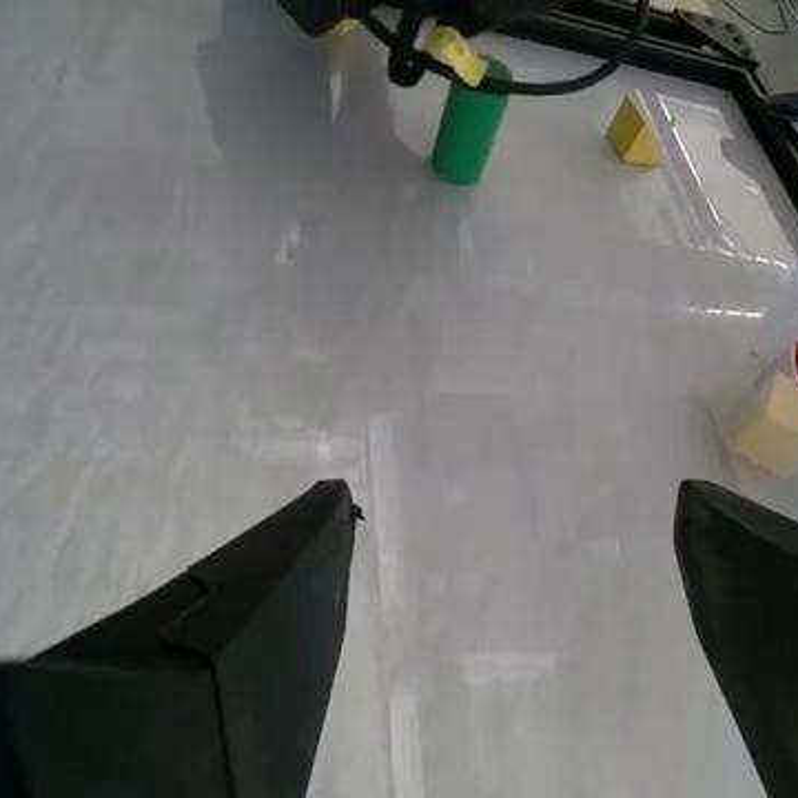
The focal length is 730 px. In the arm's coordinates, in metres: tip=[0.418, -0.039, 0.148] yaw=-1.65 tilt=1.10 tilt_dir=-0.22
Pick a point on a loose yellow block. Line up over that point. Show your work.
Loose yellow block: pixel (632, 129)
Spot straight below the gripper: (337, 771)
Offset right in the image ≈ 0.146 m
Offset up in the image ≈ 0.375 m
Image right, in the arm's axes = (cos(yaw), sin(yaw)) = (cos(-1.65), sin(-1.65)) = (-0.079, -0.997)
Image up, in the arm's axes = (-sin(yaw), cos(yaw)) = (0.997, -0.079)
Move = offset right × image right + offset up × image up = 0.146 × (-0.079, -0.997) + 0.375 × (0.997, -0.079) = (0.362, -0.175) m
Goal = tip + move = (0.418, -0.039) + (0.362, -0.175) = (0.780, -0.214) m
Length of the move = √(0.362² + (-0.175)²) = 0.402 m
Lined up before moving (within 0.02 m)? 0.402 ≥ 0.02, so no
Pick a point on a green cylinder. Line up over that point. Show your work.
Green cylinder: pixel (466, 129)
Spot straight below the gripper: (337, 771)
Offset right in the image ≈ 0.030 m
Offset up in the image ≈ 0.300 m
Image right, in the arm's axes = (cos(yaw), sin(yaw)) = (cos(-1.65), sin(-1.65)) = (-0.079, -0.997)
Image up, in the arm's axes = (-sin(yaw), cos(yaw)) = (0.997, -0.079)
Move = offset right × image right + offset up × image up = 0.030 × (-0.079, -0.997) + 0.300 × (0.997, -0.079) = (0.297, -0.054) m
Goal = tip + move = (0.418, -0.039) + (0.297, -0.054) = (0.715, -0.093) m
Length of the move = √(0.297² + (-0.054)²) = 0.302 m
Lined up before moving (within 0.02 m)? 0.302 ≥ 0.02, so no
